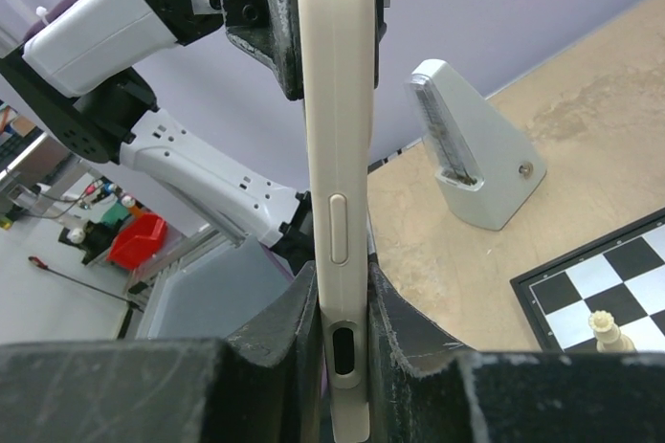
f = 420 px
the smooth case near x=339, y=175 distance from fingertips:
7.2 centimetres
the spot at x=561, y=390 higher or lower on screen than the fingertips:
lower
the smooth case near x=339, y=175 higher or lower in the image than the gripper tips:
higher
